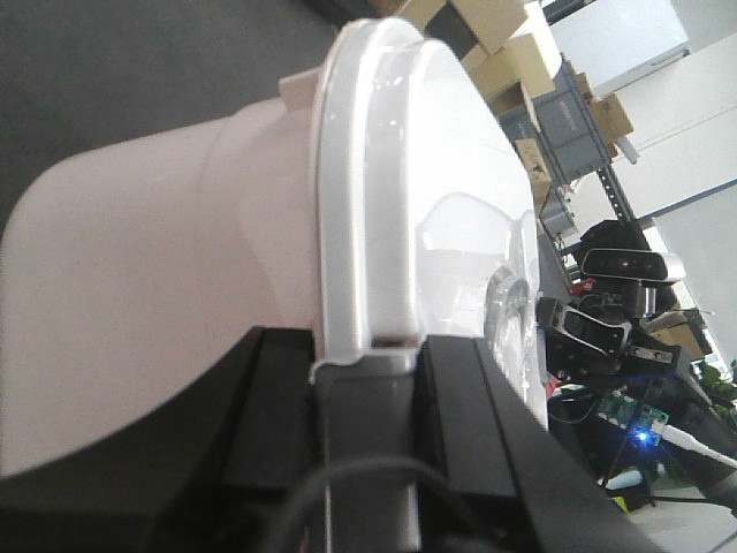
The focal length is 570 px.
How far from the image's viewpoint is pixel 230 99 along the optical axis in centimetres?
68.4

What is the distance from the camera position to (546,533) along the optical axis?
0.209 ft

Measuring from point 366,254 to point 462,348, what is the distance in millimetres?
25

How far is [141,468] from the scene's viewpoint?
0.226ft

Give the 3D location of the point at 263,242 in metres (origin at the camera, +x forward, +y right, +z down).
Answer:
(0.141, -0.023, -0.002)

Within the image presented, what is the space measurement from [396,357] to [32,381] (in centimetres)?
11.8

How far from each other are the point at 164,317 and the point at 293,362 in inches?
2.67

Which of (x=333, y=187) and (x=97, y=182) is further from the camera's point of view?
(x=97, y=182)

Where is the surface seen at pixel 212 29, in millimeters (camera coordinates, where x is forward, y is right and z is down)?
(730, -184, -285)

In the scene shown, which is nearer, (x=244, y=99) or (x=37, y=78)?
(x=37, y=78)

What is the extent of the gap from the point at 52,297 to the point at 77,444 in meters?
0.042

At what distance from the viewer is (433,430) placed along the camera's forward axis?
0.282 feet

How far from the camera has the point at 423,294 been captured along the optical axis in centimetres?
11.0

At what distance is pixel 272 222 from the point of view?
14.0cm

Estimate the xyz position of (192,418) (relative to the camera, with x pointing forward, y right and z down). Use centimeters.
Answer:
(8.2, -2.3, 2.4)

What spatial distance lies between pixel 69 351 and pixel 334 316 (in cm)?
10.0

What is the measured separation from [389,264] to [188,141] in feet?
0.296

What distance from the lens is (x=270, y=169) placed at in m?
0.142

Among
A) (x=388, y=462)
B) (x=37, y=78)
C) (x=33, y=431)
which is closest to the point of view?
(x=388, y=462)

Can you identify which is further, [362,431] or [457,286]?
[457,286]

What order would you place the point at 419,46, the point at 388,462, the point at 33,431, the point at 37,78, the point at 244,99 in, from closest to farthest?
the point at 388,462 → the point at 419,46 → the point at 33,431 → the point at 37,78 → the point at 244,99

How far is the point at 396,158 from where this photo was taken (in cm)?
11.0

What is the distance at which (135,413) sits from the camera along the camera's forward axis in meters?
0.157
